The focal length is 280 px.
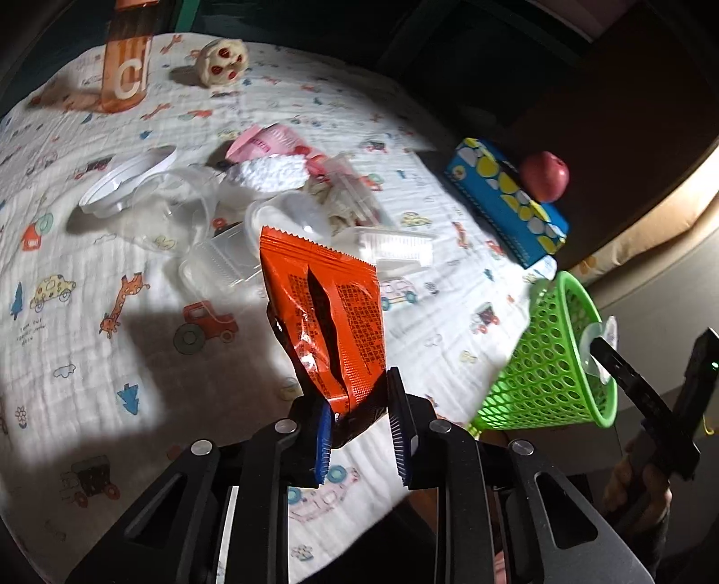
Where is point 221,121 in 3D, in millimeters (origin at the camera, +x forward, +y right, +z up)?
(252, -167, 226)

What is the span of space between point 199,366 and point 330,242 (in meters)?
0.125

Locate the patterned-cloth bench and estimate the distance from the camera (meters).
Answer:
(134, 368), 0.124 meters

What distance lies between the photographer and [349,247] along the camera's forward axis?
0.197m

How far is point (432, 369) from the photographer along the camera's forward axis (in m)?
0.219

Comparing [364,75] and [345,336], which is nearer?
[345,336]

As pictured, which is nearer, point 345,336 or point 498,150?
point 345,336

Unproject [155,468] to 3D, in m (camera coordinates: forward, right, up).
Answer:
(0.105, -0.116, -0.093)

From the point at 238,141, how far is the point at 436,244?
24.2 cm

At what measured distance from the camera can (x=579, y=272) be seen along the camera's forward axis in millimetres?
644

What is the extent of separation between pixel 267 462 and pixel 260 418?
9.8 cm

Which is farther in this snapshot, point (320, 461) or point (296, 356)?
point (296, 356)

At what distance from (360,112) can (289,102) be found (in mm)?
141

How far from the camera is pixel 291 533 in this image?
11.9 cm

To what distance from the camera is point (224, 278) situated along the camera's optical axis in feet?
0.584

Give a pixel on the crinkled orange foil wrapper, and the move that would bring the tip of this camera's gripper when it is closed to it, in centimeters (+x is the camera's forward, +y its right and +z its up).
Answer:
(333,315), offset (-2.6, -0.9, 3.1)

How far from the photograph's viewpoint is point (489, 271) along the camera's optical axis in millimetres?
327

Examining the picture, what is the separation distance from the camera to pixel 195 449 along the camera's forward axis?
63 millimetres

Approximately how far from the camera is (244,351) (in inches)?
6.45
